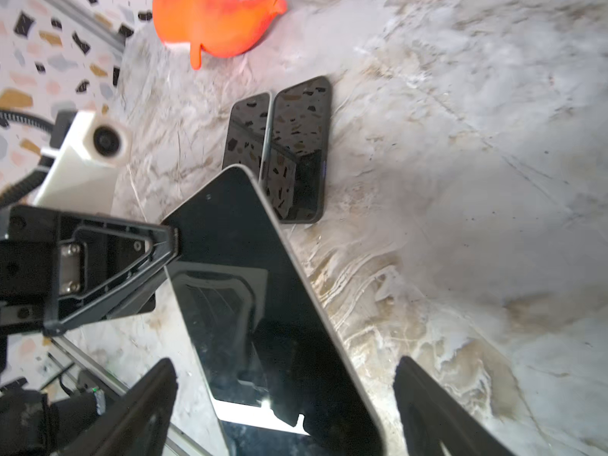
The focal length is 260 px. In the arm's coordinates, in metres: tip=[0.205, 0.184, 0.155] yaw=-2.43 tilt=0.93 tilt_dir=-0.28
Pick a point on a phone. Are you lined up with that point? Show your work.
Phone: at (295, 167)
Going straight down, the gripper lands at: (315, 359)
Offset right in the image ≈ -0.075 m
Offset up in the image ≈ 0.150 m
Image right, in the arm's axes = (cos(yaw), sin(yaw)) = (cos(-2.43), sin(-2.43)) = (-0.757, -0.653)
Image up, in the arm's axes = (-sin(yaw), cos(yaw)) = (0.653, -0.757)
Move = offset right × image right + offset up × image up = -0.075 × (-0.757, -0.653) + 0.150 × (0.653, -0.757) = (0.155, -0.065) m
Goal = tip + move = (0.205, 0.184) + (0.155, -0.065) = (0.360, 0.119) m
Distance to move = √(0.155² + (-0.065)²) = 0.168 m
Lined up (within 0.02 m)? 0.168 ≥ 0.02, so no
